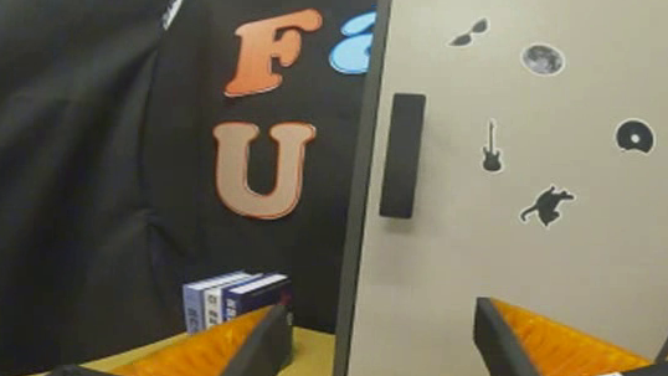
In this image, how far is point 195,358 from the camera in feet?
0.363

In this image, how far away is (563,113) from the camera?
0.379m

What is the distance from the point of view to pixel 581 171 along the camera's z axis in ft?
1.207

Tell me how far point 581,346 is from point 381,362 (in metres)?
0.385

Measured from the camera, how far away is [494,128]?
404mm

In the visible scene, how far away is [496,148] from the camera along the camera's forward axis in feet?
1.321

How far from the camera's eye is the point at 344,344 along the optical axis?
1.490 ft

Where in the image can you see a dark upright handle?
(401, 155)

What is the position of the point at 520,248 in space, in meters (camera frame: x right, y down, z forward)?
(0.192, 0.075, 0.387)

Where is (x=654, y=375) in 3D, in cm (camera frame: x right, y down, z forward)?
(7.5, 5.4, 6.5)

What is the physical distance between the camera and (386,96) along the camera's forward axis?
17.72 inches

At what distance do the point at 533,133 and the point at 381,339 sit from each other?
1.028 feet

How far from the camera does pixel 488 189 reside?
40.2cm
